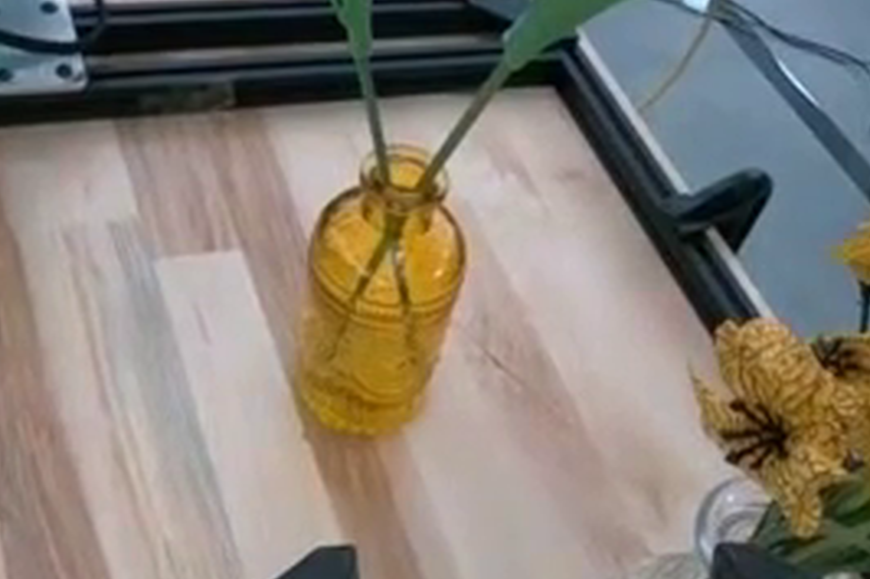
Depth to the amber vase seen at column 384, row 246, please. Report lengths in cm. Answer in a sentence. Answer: In camera coordinates, the amber vase seen at column 384, row 246 has a depth of 42.3 cm.
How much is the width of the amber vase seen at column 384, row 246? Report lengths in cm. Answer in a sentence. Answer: To fit around the amber vase seen at column 384, row 246, the fingers should spread 6.1 cm.
